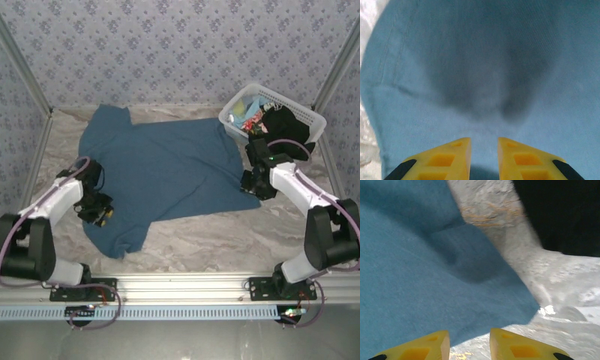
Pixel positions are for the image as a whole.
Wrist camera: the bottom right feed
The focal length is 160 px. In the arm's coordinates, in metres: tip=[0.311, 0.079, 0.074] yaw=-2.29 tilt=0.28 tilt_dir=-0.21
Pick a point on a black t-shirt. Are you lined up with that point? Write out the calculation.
Black t-shirt: at (562, 209)
Spot straight below the gripper: (477, 301)
Offset right in the picture: about 0.065 m
Offset up in the picture: about 0.077 m
Picture right, in the arm's axes = (cos(yaw), sin(yaw)) = (cos(-2.29), sin(-2.29)) = (-0.659, -0.752)
Picture up, in the arm's axes = (-sin(yaw), cos(yaw)) = (0.752, -0.659)
Move = offset right * picture right + offset up * picture up = 0.065 * (-0.659, -0.752) + 0.077 * (0.752, -0.659) = (0.015, -0.100) m
Target = tip + move = (0.311, 0.079) + (0.015, -0.100) = (0.326, -0.021) m
Length of the move = sqrt(0.015^2 + (-0.100)^2) = 0.101 m
Lined up (within 0.02 m)? 0.101 >= 0.02, so no
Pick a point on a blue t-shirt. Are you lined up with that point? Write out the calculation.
Blue t-shirt: at (397, 267)
Spot straight below the gripper: (477, 301)
Offset right in the picture: about -0.075 m
Offset up in the picture: about 0.031 m
Picture right, in the arm's axes = (cos(yaw), sin(yaw)) = (cos(-2.29), sin(-2.29)) = (-0.659, -0.752)
Picture up, in the arm's axes = (-sin(yaw), cos(yaw)) = (0.752, -0.659)
Move = offset right * picture right + offset up * picture up = -0.075 * (-0.659, -0.752) + 0.031 * (0.752, -0.659) = (0.073, 0.036) m
Target = tip + move = (0.311, 0.079) + (0.073, 0.036) = (0.384, 0.115) m
Length of the move = sqrt(0.073^2 + 0.036^2) = 0.081 m
Lined up (within 0.02 m)? 0.081 >= 0.02, so no
